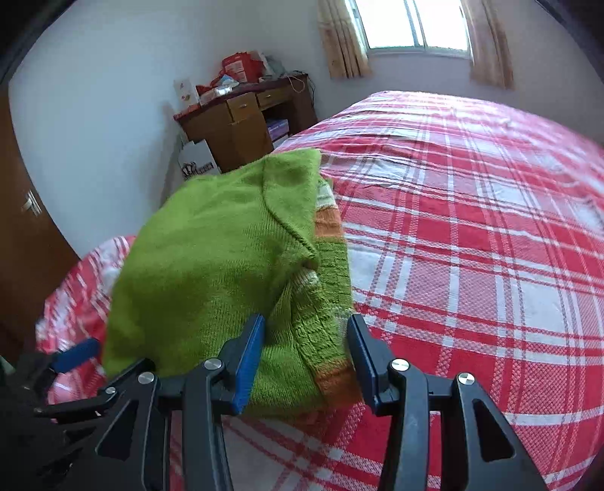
range to the spot at (247, 147) - 142.3 cm.
proximity winner the spot at (388, 276) vs the spot at (126, 220) - The spot at (388, 276).
the spot at (388, 276) ↔ the spot at (156, 299) distance - 16.2 cm.
further back: the spot at (156, 299) or the spot at (260, 152) - The spot at (260, 152).
Euclidean the spot at (247, 147)–the spot at (126, 220) - 100.3 cm.
estimated depth of the spot at (357, 105) - 72.7 cm.
the spot at (225, 357) depth from viewpoint - 8.0 cm.
